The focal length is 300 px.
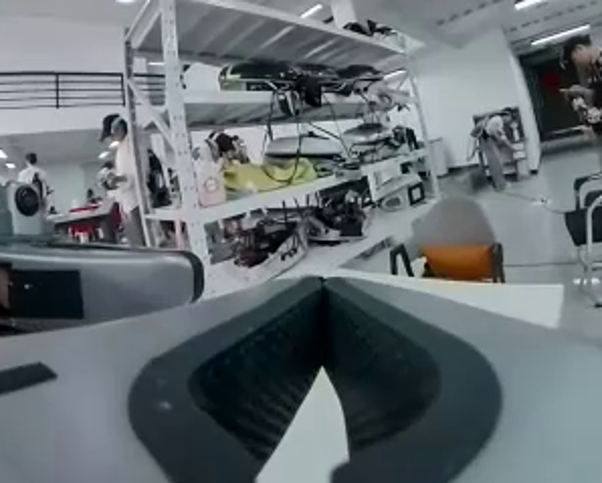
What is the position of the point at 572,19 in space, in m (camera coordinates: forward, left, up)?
(3.138, -4.892, 3.437)

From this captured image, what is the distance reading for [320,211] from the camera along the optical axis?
1989 mm

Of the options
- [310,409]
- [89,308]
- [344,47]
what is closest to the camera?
[89,308]

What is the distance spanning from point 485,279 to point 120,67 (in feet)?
25.50

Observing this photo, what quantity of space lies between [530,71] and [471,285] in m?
5.84

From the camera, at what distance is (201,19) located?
1071 mm

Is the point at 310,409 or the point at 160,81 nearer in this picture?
the point at 310,409

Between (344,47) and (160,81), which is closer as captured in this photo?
(344,47)

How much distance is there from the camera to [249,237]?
1.69 m

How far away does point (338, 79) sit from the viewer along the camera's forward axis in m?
1.51

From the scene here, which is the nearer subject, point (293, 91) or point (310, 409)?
point (310, 409)

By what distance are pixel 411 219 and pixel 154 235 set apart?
5.053ft

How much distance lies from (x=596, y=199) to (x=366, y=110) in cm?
139.1

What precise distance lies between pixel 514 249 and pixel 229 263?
238.7cm

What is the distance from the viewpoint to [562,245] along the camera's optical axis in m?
2.17

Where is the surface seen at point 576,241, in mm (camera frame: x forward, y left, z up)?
(1330, -1459, -122)

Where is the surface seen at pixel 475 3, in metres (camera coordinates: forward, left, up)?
(3.005, -2.578, 3.234)

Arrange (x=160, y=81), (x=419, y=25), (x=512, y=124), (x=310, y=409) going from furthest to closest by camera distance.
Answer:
(x=160, y=81) > (x=512, y=124) > (x=419, y=25) > (x=310, y=409)

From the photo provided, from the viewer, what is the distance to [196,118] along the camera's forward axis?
4.681ft

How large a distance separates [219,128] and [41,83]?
620.2 cm

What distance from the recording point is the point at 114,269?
0.390 ft

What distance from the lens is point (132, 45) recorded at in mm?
1228

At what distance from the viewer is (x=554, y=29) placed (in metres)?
3.38
